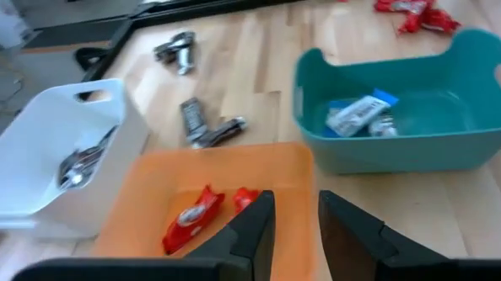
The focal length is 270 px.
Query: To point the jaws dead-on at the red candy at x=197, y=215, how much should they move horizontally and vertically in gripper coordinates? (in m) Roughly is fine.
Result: The in-plane displacement from the gripper axis to the red candy at x=197, y=215 amounts to 0.09 meters left and 0.10 meters down.
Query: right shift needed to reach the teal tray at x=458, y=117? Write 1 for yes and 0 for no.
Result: 1
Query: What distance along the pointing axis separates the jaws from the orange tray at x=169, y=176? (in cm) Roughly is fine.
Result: I'd say 18 centimeters.
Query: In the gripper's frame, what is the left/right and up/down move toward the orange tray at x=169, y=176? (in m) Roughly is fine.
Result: The gripper should go 0.13 meters left and 0.07 meters down.
